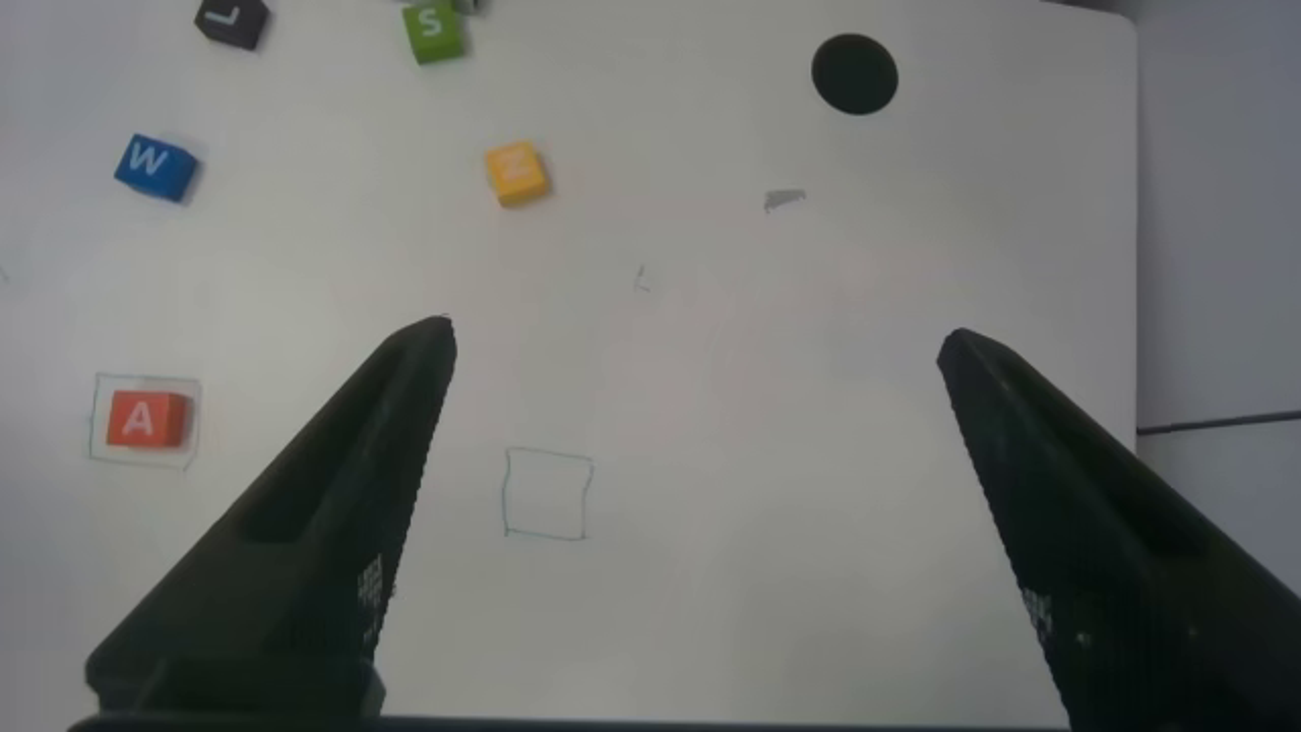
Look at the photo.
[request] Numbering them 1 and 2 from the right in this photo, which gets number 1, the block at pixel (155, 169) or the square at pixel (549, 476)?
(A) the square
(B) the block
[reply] A
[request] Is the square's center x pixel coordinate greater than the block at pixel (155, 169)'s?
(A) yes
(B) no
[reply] A
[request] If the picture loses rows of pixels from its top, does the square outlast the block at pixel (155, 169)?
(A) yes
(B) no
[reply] A
